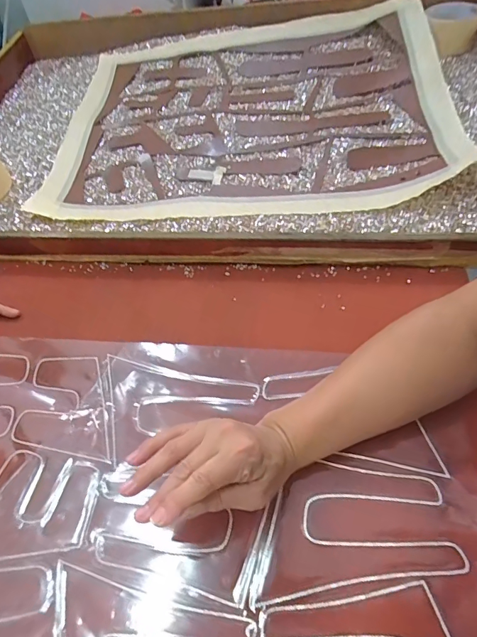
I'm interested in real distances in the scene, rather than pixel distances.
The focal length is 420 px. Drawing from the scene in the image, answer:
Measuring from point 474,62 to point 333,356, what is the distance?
0.598 m

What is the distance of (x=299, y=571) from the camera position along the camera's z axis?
1.076 ft

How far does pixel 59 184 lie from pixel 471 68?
0.671 meters

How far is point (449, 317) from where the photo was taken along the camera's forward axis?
1.140ft

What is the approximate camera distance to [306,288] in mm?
501

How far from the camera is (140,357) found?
0.440 metres

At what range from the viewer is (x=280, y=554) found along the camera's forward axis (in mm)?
334

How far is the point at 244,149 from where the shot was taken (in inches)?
25.45

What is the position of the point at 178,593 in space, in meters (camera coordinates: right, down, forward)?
(-0.047, 0.215, 0.319)

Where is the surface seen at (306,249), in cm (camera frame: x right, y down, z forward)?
(7.9, -8.0, 49.8)

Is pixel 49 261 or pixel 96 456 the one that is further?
pixel 49 261

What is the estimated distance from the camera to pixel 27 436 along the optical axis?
39.7 centimetres

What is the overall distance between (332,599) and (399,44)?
0.812 metres

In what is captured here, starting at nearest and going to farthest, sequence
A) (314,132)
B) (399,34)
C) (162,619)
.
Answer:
1. (162,619)
2. (314,132)
3. (399,34)

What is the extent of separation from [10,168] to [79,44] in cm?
42.1

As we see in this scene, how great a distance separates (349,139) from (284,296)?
293 mm

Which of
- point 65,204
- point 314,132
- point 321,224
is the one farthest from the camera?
point 314,132

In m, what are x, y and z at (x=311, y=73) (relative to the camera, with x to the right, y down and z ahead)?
(0.130, -0.439, 0.777)

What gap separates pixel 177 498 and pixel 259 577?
0.107 metres

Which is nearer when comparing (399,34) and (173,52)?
(399,34)

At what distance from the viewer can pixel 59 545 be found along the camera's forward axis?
34.2cm

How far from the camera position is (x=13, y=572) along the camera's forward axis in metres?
0.331

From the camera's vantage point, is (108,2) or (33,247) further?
(108,2)
